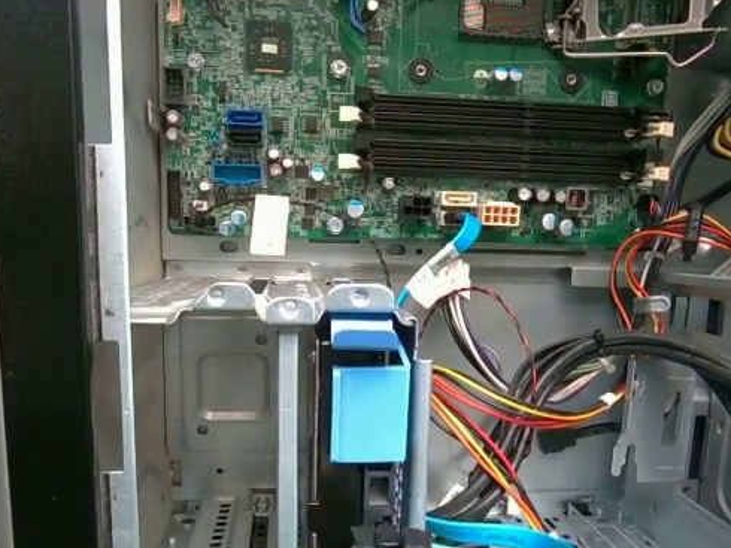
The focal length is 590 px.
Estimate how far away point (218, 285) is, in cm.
14.6
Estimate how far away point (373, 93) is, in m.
0.271
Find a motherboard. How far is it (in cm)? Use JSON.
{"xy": [385, 100], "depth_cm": 27.2}
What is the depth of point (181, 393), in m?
0.305
